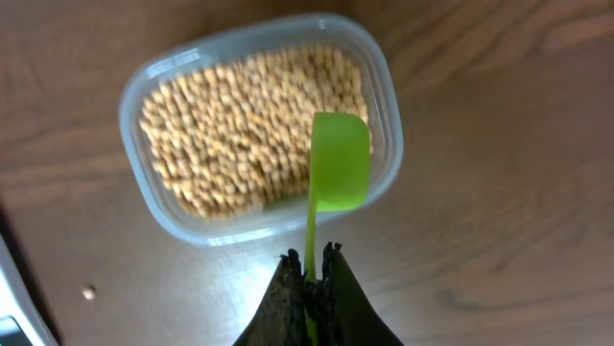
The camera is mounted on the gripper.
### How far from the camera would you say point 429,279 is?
11.2 in

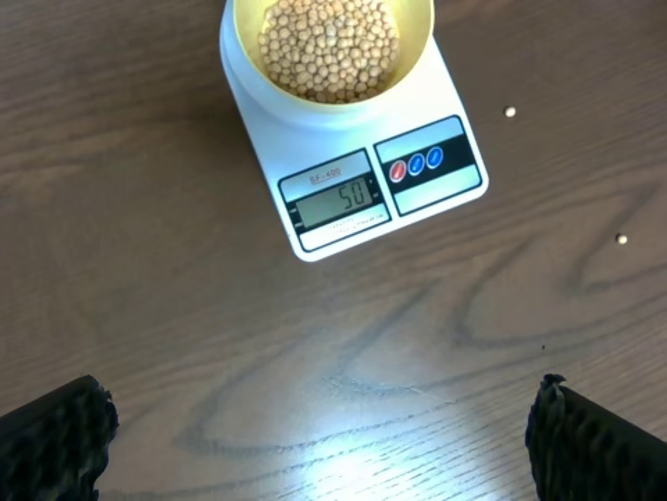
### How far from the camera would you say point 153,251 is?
12.9 in

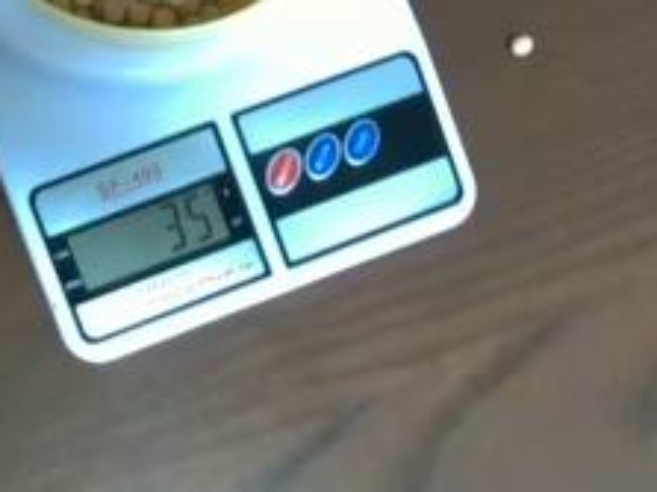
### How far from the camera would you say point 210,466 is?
12.8 in

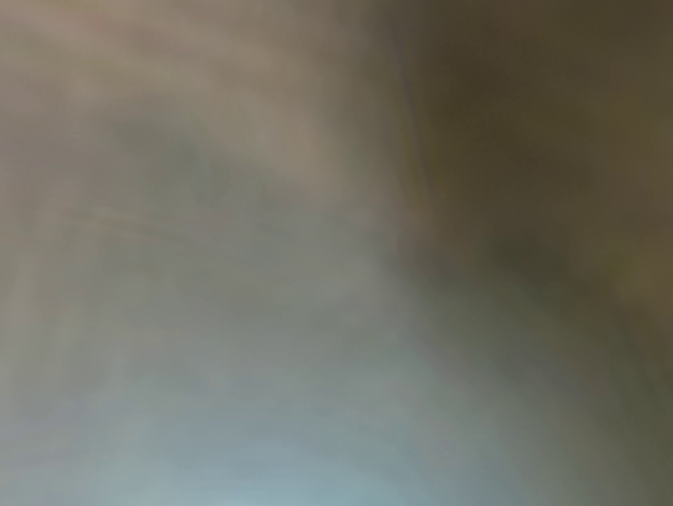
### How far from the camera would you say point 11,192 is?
9.7 in

